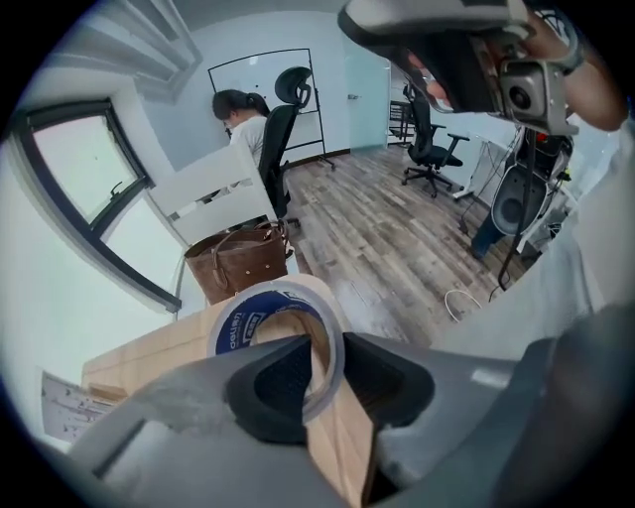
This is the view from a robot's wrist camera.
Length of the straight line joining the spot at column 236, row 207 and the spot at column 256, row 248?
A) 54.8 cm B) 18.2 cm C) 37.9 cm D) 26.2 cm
B
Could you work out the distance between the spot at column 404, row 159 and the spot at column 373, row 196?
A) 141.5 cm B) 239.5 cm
A
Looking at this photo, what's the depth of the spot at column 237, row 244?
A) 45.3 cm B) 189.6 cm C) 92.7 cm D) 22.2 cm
A
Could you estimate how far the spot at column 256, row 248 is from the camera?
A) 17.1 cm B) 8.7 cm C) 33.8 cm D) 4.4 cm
C
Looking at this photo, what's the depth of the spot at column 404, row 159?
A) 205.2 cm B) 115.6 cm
A
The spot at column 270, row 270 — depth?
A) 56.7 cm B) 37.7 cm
B
